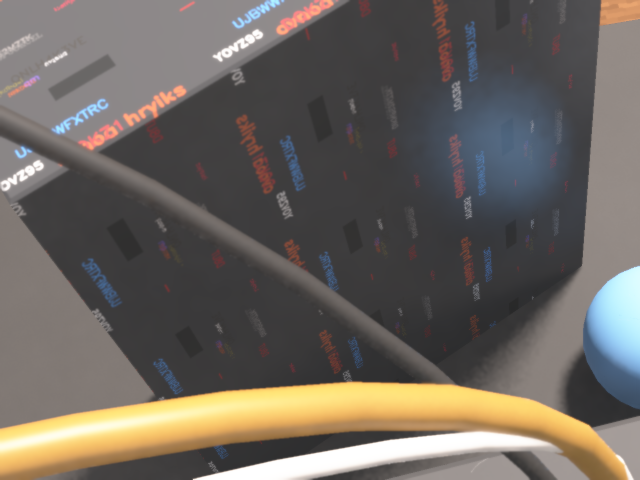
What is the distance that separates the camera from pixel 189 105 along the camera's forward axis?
231 mm

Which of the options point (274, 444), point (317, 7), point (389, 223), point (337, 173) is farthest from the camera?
point (274, 444)

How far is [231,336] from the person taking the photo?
30.8cm

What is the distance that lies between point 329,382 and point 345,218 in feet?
0.28

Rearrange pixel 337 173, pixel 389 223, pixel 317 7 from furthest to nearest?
pixel 389 223, pixel 337 173, pixel 317 7

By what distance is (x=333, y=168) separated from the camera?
0.28 m

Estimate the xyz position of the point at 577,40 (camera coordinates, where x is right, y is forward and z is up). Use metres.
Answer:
(0.072, 0.300, 0.056)

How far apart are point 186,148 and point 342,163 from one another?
0.05 meters

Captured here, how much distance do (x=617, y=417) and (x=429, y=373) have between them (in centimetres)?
17.8

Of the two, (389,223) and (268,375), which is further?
(268,375)

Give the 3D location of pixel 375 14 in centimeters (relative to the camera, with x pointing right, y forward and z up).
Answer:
(1.3, 24.4, 5.2)

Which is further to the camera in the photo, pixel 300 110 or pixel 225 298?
pixel 225 298

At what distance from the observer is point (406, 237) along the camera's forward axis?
324 millimetres

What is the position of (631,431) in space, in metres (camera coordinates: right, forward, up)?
(0.085, 0.291, -0.052)

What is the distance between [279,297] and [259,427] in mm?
139

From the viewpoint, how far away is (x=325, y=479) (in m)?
0.39

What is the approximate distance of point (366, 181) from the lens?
29.0 centimetres

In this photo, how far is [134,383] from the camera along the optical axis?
42.3 centimetres

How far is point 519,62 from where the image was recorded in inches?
11.46

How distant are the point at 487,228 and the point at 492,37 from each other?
8.9 cm

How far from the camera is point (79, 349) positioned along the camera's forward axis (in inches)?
17.16

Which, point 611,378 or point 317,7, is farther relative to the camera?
point 611,378

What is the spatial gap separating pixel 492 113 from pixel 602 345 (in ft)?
0.33
